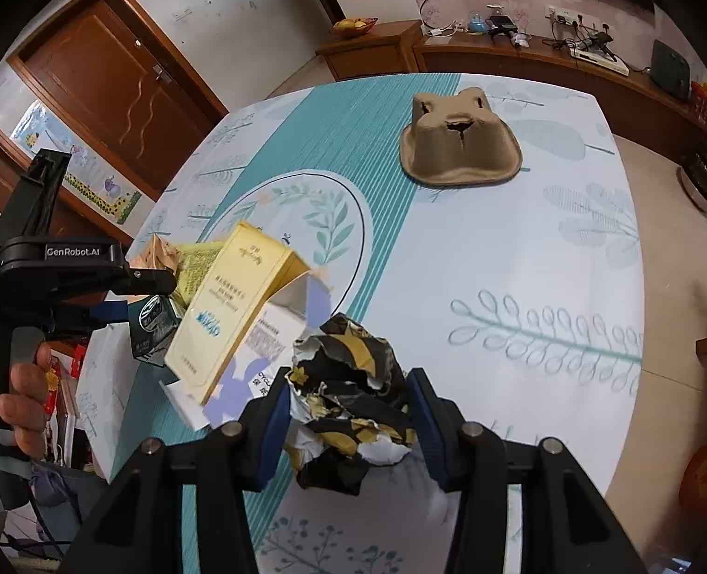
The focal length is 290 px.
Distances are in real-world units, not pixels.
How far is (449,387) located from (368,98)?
12.68 inches

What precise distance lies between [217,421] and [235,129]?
1.485 ft

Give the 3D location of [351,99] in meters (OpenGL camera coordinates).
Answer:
(-0.002, 0.238, -0.303)

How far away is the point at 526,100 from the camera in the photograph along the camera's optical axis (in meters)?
0.207

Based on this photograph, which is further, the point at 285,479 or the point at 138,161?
the point at 138,161

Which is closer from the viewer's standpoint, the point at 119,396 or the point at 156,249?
the point at 156,249

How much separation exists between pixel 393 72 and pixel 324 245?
1.410m

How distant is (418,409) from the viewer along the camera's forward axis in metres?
0.091

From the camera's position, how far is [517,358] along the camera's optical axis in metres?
0.129

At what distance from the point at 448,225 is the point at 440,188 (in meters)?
0.036

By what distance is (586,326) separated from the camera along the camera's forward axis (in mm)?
119

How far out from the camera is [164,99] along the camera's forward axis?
1388 millimetres

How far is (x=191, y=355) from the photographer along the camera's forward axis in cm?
15.0

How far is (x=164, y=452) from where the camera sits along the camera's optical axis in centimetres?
5.8

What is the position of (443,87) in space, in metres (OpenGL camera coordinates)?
(0.103, 0.231, -0.256)

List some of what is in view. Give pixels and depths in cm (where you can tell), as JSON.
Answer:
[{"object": "low sideboard", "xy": [512, 60]}, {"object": "printed tablecloth", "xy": [559, 241], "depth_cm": 14.6}]

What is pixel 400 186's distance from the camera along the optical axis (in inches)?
8.18

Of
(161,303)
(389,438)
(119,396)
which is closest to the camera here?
(389,438)
